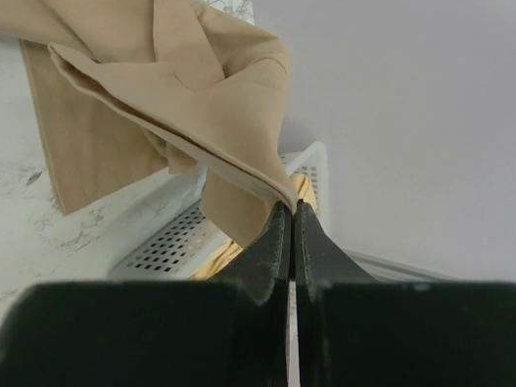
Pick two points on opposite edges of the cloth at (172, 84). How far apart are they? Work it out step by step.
Physical size ~ 19.8 cm
Edge pixels: (30, 84), (286, 84)
Size in the image = 286 - 30 = 256 px
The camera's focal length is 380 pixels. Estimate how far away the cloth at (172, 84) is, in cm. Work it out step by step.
Depth = focal length * physical size / size in the image = 380 * 19.8 / 256 = 29.4 cm
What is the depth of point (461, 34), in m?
0.425
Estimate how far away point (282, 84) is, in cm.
27.8
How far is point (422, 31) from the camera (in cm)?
44.3
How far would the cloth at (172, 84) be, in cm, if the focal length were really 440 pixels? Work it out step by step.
Depth = focal length * physical size / size in the image = 440 * 19.8 / 256 = 34.0 cm
